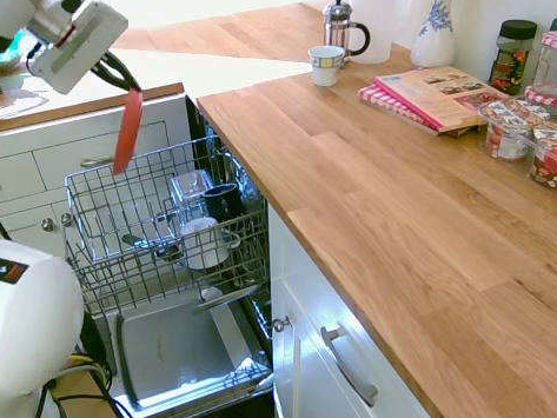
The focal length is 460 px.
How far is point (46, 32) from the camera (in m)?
0.783
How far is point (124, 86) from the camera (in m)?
0.892
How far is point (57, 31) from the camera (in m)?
0.786
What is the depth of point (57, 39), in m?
0.807
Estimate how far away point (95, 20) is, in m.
0.811
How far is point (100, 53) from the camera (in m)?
0.843
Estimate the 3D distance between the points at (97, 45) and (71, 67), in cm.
6.7
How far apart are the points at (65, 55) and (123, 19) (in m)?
0.129
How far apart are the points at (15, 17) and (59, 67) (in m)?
0.170
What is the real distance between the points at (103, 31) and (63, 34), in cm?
6.8
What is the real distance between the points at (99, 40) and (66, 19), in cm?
6.6
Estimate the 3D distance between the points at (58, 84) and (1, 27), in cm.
19.7
